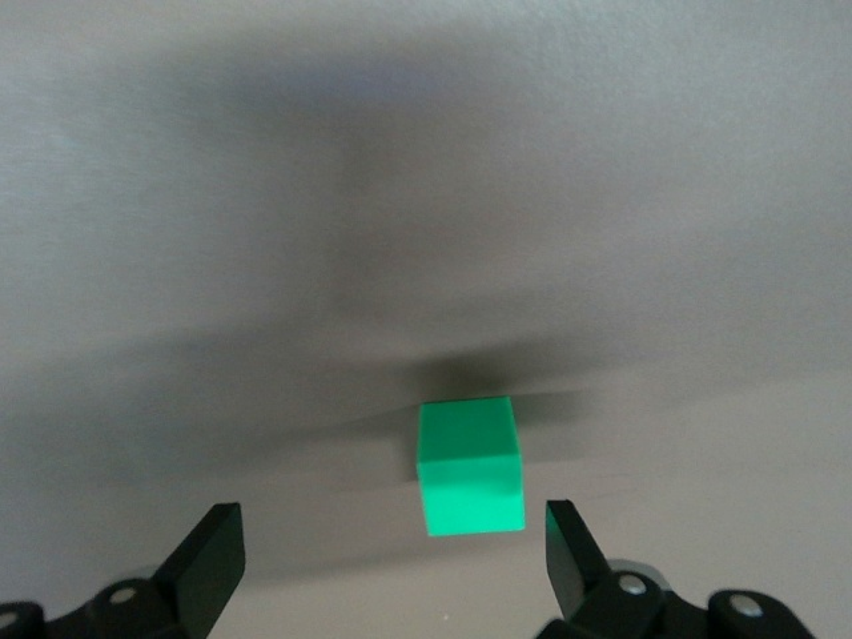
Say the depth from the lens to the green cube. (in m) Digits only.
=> 0.183
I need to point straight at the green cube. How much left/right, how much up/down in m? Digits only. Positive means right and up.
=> (+0.025, +0.011)
